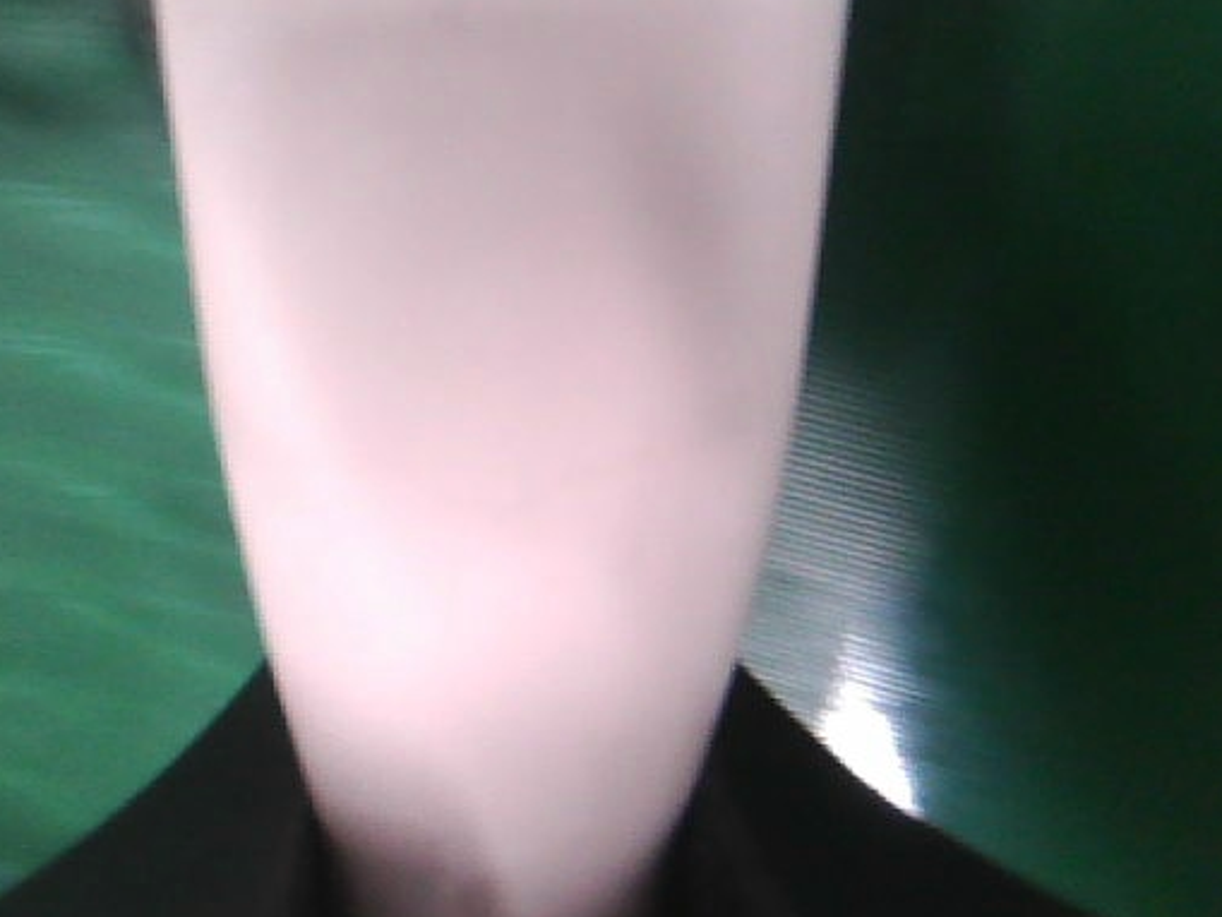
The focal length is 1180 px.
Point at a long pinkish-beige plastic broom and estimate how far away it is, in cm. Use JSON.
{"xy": [507, 308], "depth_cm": 7.5}
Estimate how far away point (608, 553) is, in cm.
7.9
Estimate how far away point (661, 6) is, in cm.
7.2
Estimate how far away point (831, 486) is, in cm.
14.0
